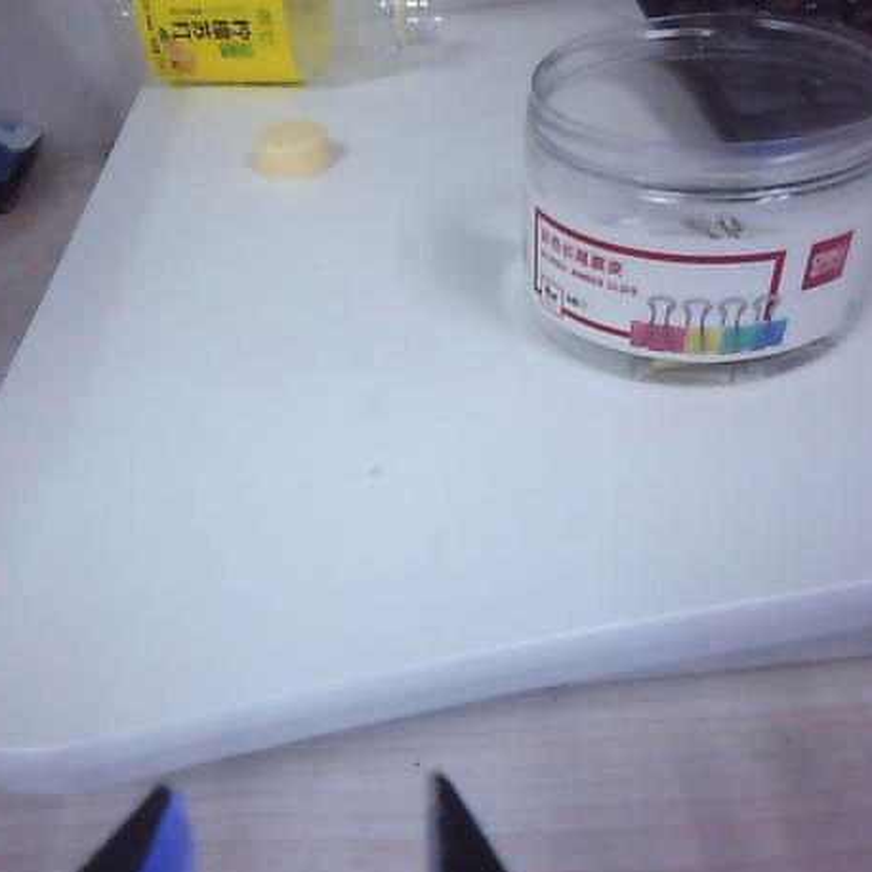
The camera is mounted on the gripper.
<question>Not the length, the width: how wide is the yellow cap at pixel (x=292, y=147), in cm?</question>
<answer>Approximately 3.8cm.</answer>
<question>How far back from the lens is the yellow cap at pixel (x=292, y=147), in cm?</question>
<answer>Approximately 37.1cm.</answer>
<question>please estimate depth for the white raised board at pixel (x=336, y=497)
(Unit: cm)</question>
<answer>Approximately 22.8cm.</answer>
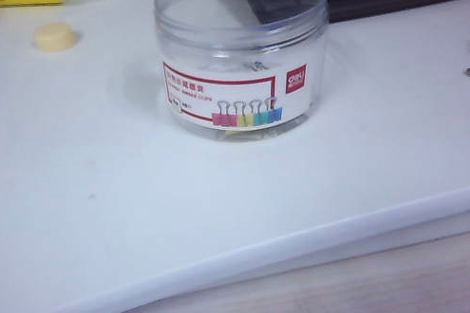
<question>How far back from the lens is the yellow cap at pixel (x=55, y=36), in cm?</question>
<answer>Approximately 36.8cm.</answer>
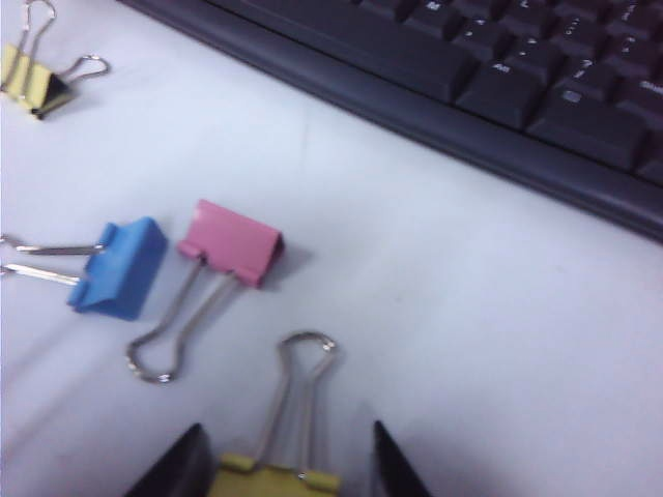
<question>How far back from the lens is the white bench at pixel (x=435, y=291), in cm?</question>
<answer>Approximately 13.2cm.</answer>
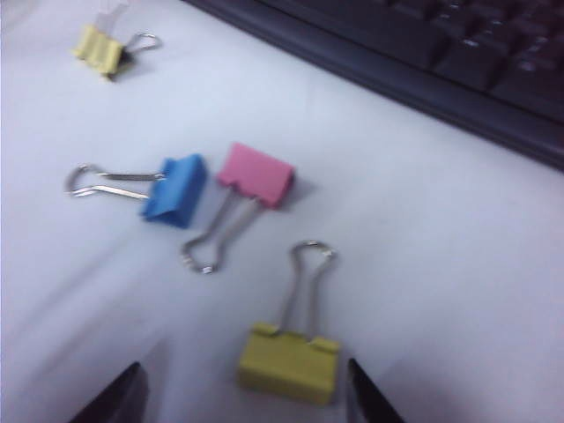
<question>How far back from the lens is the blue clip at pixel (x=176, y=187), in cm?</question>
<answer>Approximately 13.8cm.</answer>
